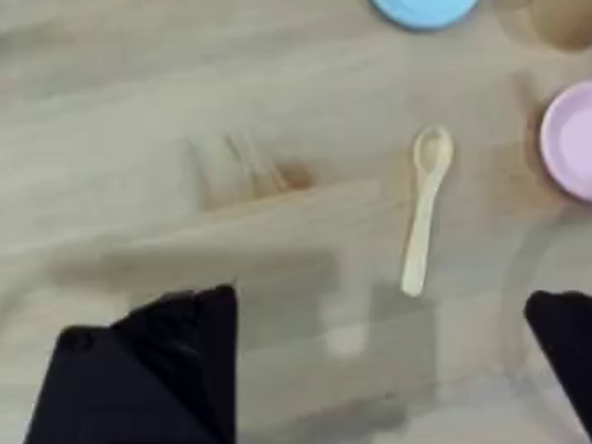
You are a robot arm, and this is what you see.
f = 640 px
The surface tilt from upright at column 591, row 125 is 88°.
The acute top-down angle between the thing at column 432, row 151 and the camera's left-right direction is 76°.
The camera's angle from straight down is 13°.
